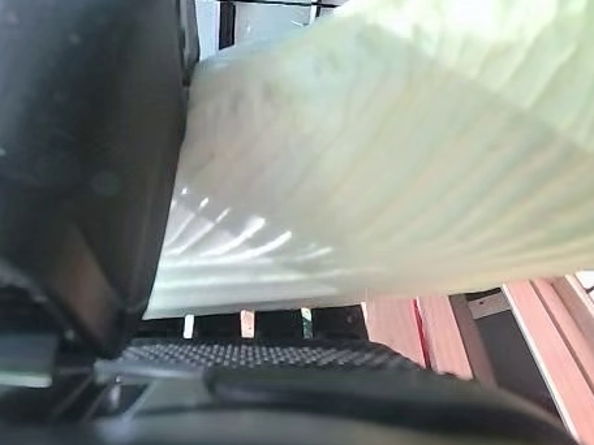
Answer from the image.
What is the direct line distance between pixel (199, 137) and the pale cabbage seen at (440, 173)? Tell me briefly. Close to 51 mm.
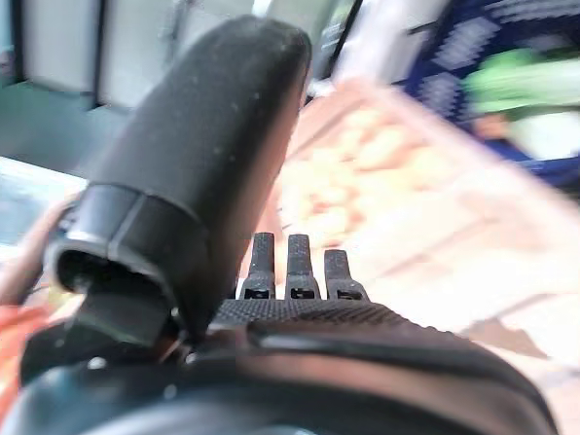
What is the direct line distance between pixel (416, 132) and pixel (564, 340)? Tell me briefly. Close to 285 mm.
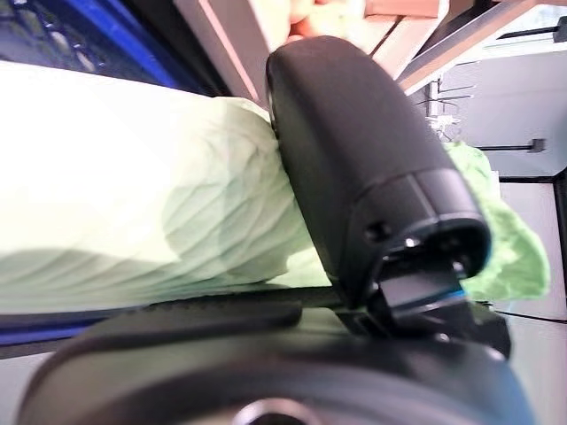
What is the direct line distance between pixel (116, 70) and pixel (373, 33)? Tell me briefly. Close to 365 mm.
